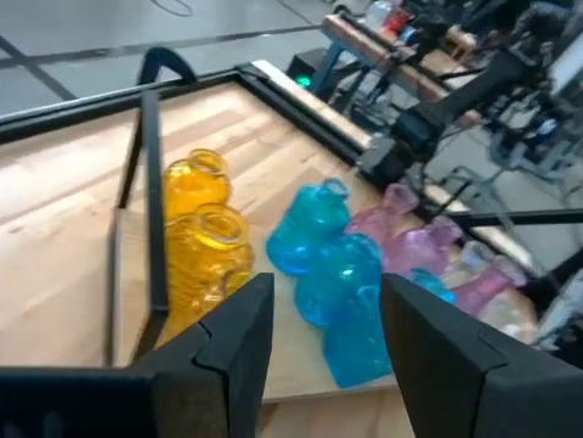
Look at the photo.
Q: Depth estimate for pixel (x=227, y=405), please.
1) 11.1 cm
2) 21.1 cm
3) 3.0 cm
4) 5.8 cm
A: 4) 5.8 cm
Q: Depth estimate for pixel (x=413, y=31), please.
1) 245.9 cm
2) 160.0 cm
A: 2) 160.0 cm
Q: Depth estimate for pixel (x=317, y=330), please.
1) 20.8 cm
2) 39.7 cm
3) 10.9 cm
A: 2) 39.7 cm
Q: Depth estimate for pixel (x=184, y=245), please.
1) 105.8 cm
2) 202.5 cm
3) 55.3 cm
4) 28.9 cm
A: 4) 28.9 cm
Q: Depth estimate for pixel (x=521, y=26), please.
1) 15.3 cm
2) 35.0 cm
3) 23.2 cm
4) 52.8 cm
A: 4) 52.8 cm
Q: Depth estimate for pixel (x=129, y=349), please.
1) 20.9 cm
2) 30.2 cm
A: 2) 30.2 cm
